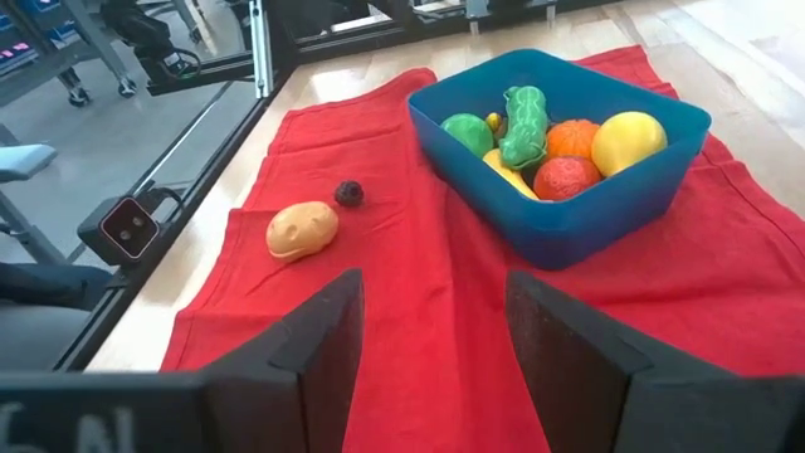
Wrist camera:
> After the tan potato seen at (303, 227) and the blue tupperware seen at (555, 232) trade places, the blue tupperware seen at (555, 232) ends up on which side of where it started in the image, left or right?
left
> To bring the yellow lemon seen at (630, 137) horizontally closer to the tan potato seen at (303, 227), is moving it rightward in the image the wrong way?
yes
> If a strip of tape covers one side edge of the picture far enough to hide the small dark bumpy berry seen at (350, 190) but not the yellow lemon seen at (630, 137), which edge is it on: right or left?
left
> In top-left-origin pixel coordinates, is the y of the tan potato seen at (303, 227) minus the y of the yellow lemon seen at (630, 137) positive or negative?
positive
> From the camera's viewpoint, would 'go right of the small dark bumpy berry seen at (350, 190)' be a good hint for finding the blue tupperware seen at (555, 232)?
yes
